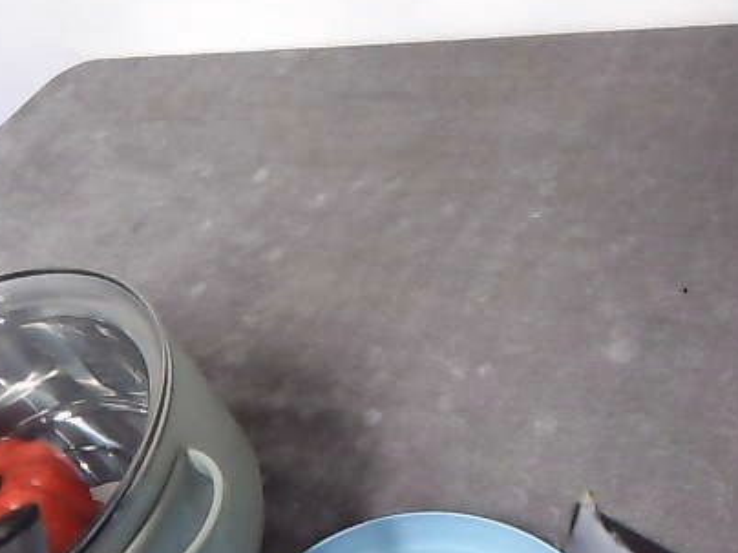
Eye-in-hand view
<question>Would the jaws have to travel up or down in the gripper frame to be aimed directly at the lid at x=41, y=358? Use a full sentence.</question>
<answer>For pointing at the lid at x=41, y=358, the required vertical shift in gripper coordinates is down.</answer>
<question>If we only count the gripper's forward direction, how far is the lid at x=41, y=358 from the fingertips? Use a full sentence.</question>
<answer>Along where the gripper points, the separation between its tips and the lid at x=41, y=358 is 33.4 cm.</answer>
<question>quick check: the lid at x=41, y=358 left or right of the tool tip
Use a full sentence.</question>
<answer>Compared with the jaws, the lid at x=41, y=358 is off to the left.</answer>
